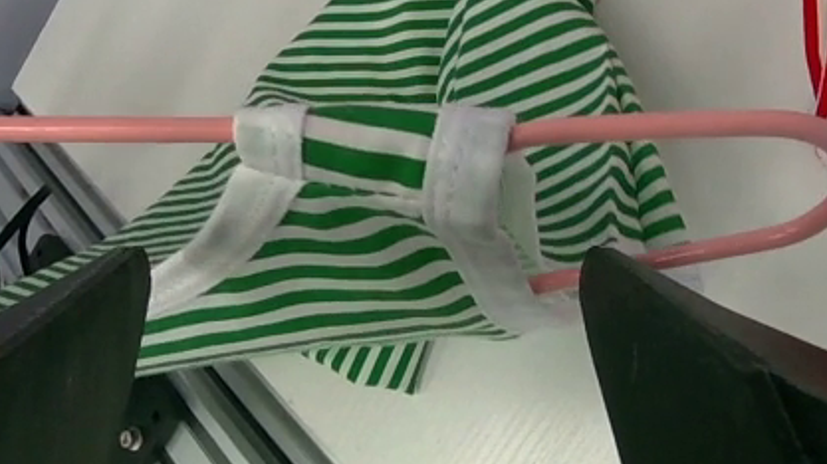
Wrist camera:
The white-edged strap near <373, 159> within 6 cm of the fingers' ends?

Yep.

